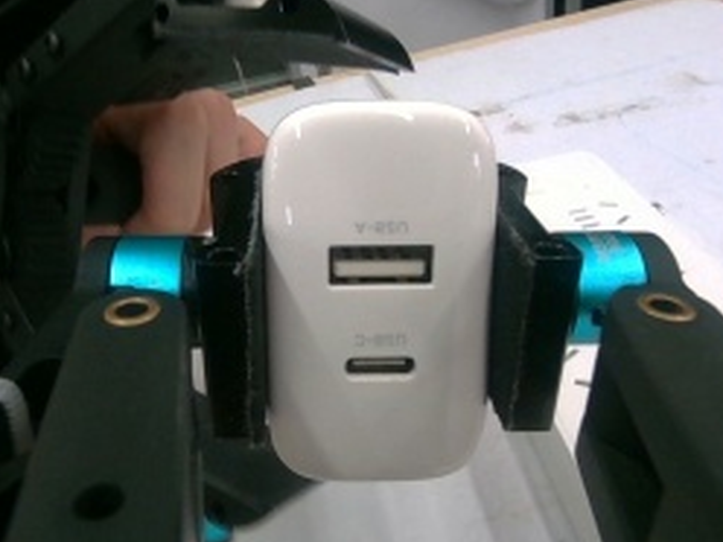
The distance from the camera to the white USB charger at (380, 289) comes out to 9cm.
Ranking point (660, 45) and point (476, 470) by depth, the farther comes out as point (660, 45).
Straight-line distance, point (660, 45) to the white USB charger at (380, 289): 52cm.
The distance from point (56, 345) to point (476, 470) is 18cm.
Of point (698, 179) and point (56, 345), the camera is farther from point (698, 179).
